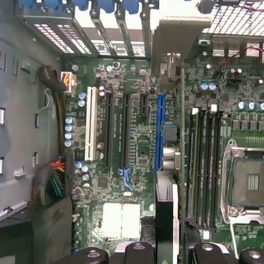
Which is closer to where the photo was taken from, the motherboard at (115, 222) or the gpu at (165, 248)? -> The gpu
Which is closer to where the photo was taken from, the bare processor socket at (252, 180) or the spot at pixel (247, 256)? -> The spot at pixel (247, 256)
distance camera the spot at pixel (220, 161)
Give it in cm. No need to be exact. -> 32 centimeters
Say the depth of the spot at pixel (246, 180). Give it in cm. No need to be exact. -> 31 centimeters
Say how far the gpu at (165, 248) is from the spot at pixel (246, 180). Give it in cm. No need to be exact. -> 23 centimeters
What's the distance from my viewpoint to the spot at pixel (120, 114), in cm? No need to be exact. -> 33 centimeters
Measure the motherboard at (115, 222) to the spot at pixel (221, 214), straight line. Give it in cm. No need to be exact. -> 13 centimeters
